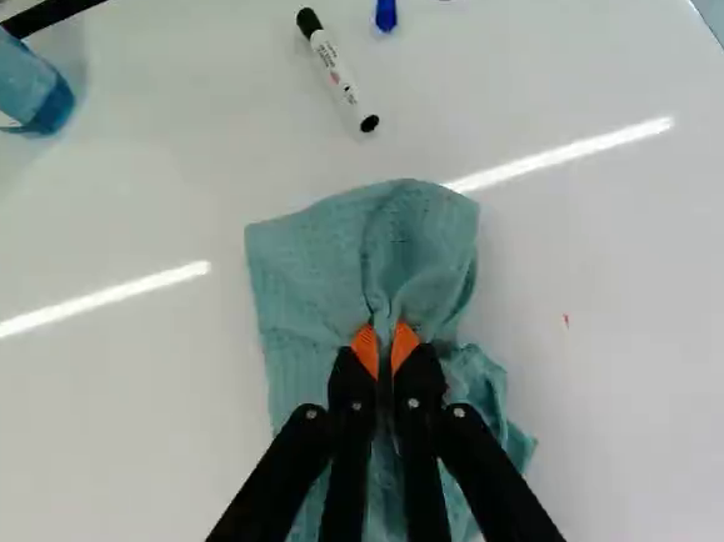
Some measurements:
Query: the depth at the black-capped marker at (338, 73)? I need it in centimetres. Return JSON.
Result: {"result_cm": 24.0}
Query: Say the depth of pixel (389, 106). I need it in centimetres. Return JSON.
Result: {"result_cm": 24.4}
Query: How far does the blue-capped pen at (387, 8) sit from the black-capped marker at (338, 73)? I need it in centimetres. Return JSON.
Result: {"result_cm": 7.1}
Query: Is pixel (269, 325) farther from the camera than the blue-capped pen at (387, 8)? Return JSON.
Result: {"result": false}
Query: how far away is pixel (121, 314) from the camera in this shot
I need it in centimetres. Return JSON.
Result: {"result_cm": 23.4}
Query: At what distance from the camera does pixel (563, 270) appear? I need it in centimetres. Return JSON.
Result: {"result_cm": 20.2}
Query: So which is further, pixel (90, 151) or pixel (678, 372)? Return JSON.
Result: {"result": "pixel (90, 151)"}
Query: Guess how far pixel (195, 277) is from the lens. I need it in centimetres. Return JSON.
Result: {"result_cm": 23.3}
